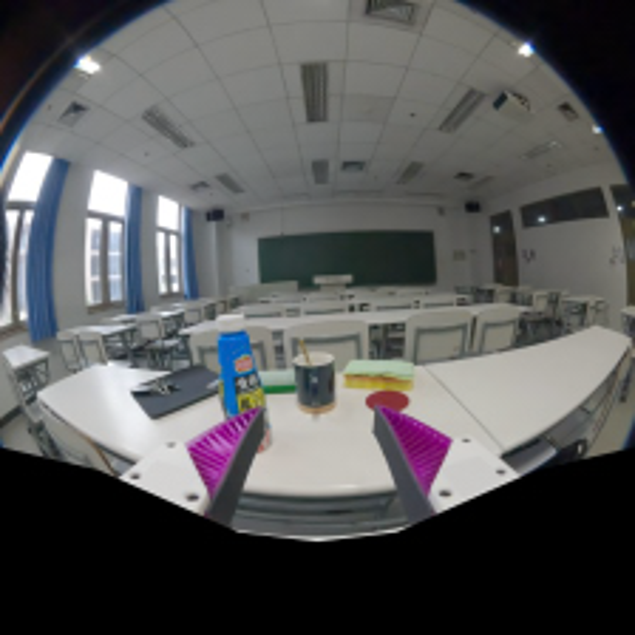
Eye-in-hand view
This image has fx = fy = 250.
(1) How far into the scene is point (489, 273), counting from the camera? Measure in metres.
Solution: 5.71
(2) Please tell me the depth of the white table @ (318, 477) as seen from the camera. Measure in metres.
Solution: 0.28
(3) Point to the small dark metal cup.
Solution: (316, 381)
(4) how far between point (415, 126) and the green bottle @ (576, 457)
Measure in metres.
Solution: not in view
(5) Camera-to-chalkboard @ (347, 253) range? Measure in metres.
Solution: 5.65
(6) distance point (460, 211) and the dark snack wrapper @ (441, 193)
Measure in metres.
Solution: dark snack wrapper not visible
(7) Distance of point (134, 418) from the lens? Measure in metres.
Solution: 0.39
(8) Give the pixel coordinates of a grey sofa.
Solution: not in frame
